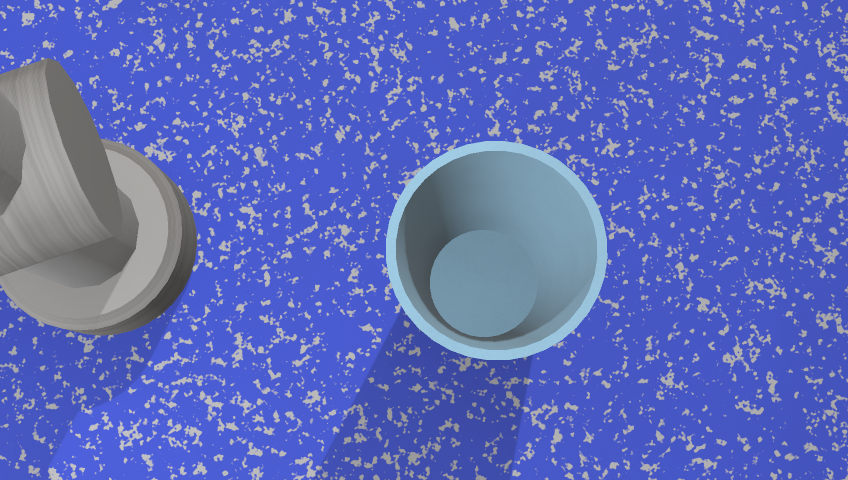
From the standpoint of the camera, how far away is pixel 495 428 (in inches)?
17.37

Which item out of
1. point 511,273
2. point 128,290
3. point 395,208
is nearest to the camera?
point 395,208

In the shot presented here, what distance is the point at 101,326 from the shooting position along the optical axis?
0.416 metres

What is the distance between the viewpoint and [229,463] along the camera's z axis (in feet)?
1.444

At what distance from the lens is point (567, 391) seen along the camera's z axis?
44.3cm

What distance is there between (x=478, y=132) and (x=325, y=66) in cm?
6.4

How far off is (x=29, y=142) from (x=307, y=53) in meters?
0.174

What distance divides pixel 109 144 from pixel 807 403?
271 millimetres

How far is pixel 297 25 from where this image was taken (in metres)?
0.464

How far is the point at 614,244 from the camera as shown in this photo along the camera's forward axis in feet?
1.479

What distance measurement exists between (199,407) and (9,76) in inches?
6.51

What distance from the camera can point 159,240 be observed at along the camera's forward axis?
0.417 meters

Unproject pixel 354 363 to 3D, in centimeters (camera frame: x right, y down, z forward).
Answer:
(-2.6, 4.6, 44.5)

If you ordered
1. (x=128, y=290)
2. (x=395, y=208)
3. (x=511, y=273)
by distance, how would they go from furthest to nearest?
(x=511, y=273) → (x=128, y=290) → (x=395, y=208)

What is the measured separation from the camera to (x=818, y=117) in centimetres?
45.7

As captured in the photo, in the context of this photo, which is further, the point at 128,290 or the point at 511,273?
the point at 511,273

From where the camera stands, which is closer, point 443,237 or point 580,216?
point 580,216

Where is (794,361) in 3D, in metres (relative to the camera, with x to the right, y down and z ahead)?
(0.138, 0.045, 0.444)

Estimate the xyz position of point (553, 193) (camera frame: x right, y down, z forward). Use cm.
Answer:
(4.1, -1.5, 37.7)

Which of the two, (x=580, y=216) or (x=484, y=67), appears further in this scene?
(x=484, y=67)

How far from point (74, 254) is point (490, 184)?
0.133m

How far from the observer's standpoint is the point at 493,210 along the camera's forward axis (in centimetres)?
42.2

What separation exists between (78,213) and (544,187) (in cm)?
14.4
